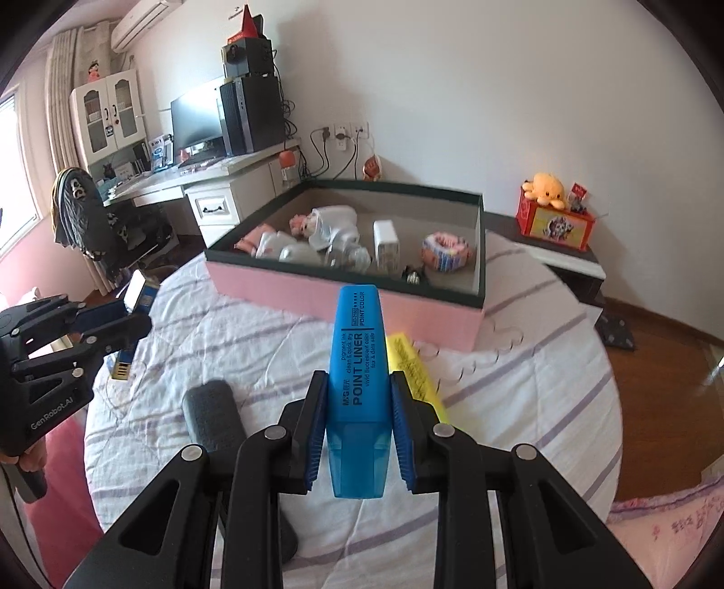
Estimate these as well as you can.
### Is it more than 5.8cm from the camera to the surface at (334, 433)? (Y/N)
Y

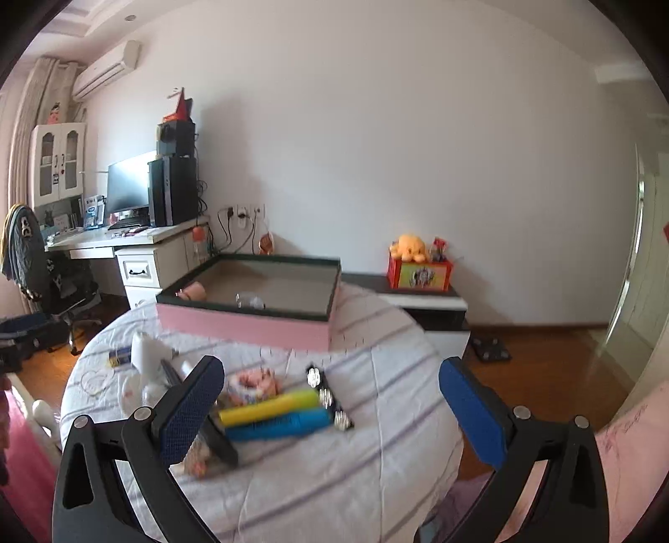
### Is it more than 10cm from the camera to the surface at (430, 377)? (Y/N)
Y

